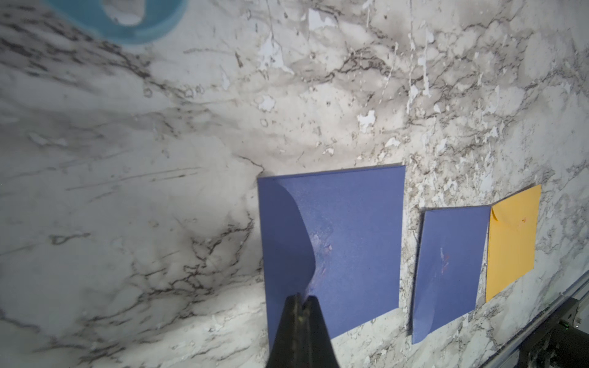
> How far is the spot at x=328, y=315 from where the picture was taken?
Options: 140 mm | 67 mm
140 mm
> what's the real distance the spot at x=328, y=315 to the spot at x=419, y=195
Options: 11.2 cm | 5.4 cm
11.2 cm
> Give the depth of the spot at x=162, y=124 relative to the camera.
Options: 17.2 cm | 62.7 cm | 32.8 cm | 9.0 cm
9.0 cm
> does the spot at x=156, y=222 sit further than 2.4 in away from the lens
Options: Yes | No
Yes
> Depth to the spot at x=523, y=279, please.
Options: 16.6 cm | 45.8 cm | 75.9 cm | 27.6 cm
27.6 cm
